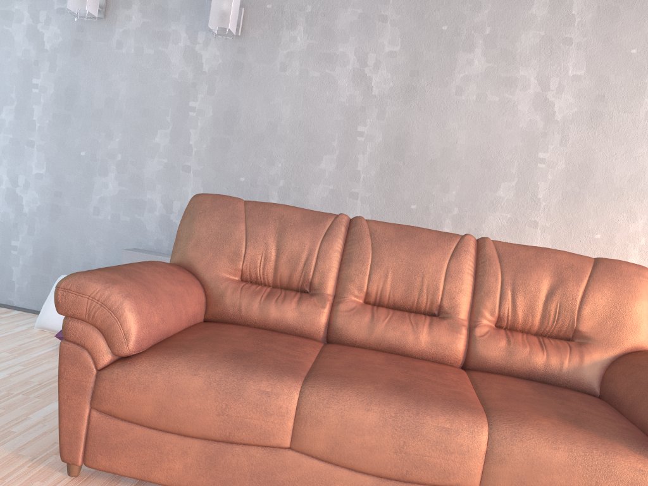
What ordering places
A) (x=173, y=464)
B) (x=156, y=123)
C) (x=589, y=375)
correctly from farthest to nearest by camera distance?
(x=156, y=123)
(x=589, y=375)
(x=173, y=464)

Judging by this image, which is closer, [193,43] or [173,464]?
[173,464]

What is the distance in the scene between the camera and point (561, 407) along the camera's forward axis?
184 centimetres

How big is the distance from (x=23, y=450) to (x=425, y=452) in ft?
4.42

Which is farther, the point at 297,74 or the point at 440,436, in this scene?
the point at 297,74

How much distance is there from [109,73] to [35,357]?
1785 millimetres

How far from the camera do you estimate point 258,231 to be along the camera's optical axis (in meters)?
2.40

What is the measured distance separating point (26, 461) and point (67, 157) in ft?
7.34

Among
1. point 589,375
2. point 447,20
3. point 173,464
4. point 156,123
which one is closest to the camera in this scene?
point 173,464

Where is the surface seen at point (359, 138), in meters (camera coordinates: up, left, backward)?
(0.62, -0.21, -3.34)

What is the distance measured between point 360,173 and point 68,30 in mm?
2059

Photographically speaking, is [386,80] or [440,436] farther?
[386,80]

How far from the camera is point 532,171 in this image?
3.23 m

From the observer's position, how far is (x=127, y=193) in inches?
139

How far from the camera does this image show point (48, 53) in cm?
356

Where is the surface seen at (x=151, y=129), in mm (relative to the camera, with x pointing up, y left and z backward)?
(708, 1074, -3496)

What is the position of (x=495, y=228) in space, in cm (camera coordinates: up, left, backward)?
(8, -100, -327)

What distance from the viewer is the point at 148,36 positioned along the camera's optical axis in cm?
347

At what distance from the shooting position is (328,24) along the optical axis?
3.34m

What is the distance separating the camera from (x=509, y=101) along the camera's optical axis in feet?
10.6

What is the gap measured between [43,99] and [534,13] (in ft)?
9.94

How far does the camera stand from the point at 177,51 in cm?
345

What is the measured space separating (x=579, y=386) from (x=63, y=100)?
10.9 ft
